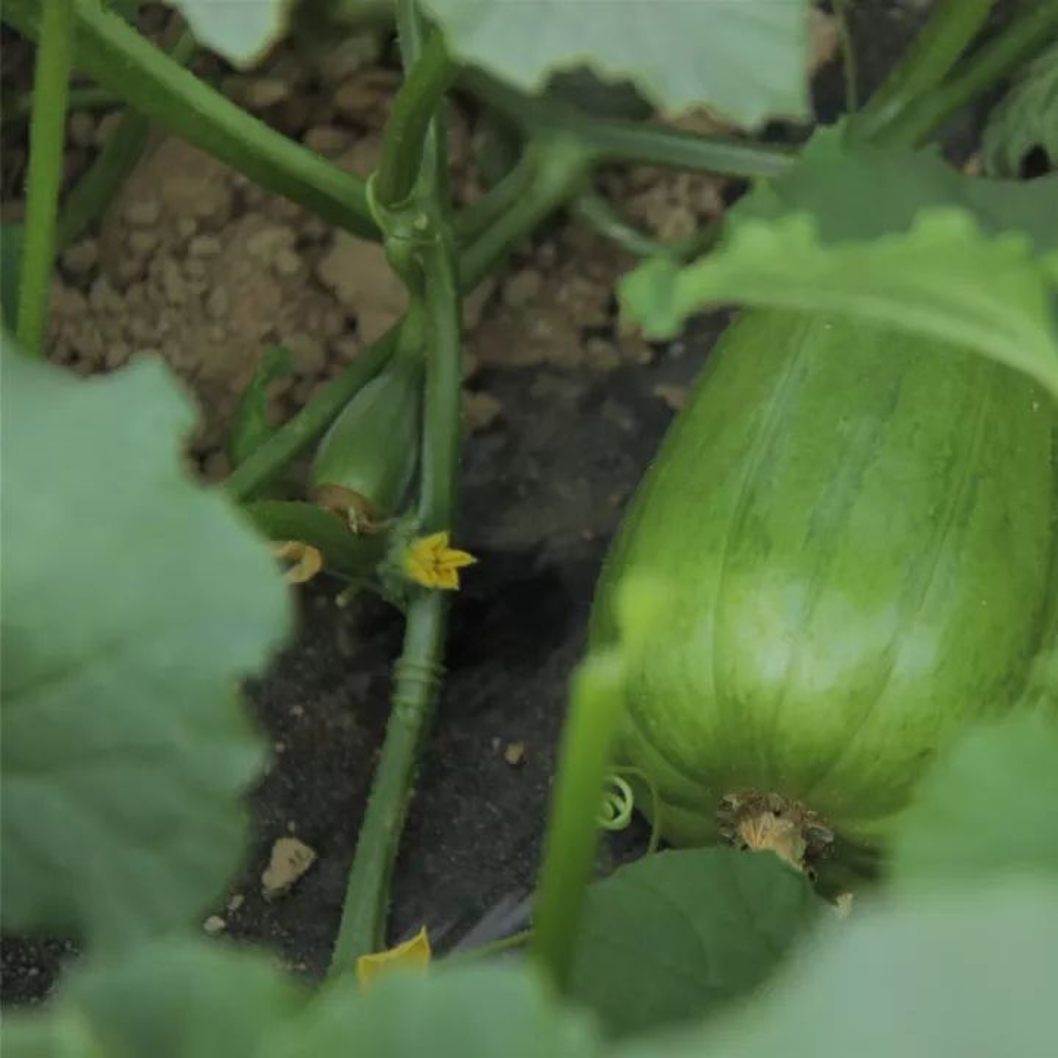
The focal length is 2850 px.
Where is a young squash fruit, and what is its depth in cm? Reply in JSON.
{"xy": [839, 576], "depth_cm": 54.8}
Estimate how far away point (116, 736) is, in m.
0.411
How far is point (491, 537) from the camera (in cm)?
67.3
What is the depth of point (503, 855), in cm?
65.0
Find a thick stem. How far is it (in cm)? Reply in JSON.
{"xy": [391, 782], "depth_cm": 59.9}
